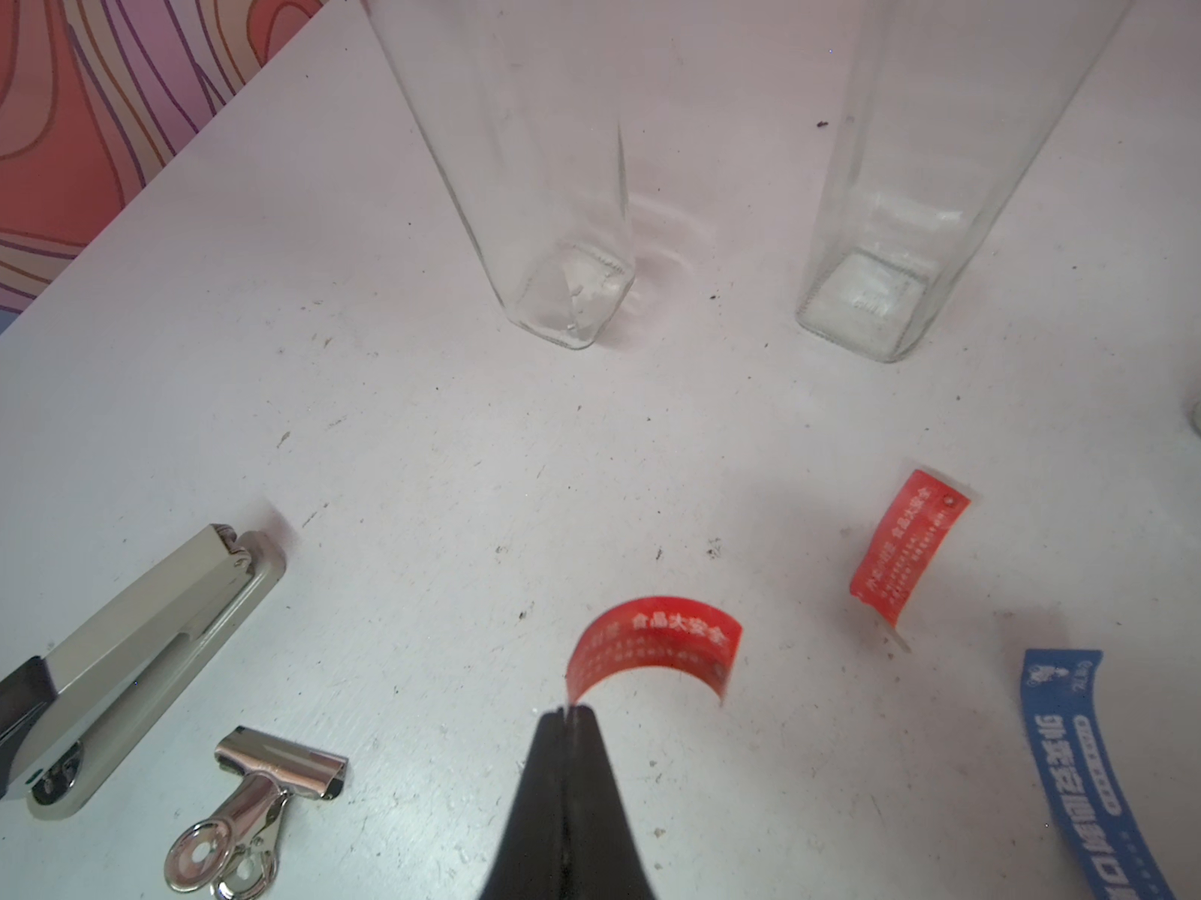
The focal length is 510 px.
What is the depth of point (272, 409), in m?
0.315
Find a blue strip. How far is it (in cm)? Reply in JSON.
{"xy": [1079, 763], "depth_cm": 16.6}
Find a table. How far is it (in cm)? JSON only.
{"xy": [384, 436], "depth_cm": 28.7}
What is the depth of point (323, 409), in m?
0.305
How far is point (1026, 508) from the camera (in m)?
0.198
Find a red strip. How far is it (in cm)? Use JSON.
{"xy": [910, 545], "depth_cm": 20.2}
